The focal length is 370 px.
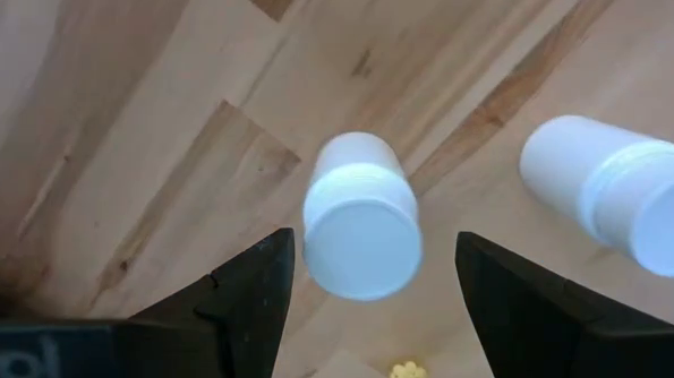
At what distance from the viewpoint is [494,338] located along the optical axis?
0.273ft

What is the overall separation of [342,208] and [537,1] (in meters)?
0.129

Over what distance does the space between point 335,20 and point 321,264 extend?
10.5 centimetres

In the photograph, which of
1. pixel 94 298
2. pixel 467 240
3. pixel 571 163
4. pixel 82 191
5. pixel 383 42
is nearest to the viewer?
pixel 467 240

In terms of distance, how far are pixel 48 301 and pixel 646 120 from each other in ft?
1.048

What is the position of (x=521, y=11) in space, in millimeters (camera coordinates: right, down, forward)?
(78, -75, 151)

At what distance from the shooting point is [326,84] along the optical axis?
0.162m

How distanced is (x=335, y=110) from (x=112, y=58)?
3.85 inches

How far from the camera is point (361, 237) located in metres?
0.097

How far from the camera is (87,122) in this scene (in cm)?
16.7

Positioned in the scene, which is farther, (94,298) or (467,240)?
(94,298)

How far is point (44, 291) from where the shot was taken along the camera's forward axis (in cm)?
19.9

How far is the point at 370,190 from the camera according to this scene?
100mm

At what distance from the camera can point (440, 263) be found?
195mm

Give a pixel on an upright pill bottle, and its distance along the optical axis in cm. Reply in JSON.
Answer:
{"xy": [361, 231], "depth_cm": 9.7}

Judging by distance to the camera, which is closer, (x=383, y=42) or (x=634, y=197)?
(x=634, y=197)

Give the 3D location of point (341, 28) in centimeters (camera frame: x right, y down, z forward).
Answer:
(0.2, -6.7, 15.3)

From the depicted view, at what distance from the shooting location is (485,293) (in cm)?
8.6
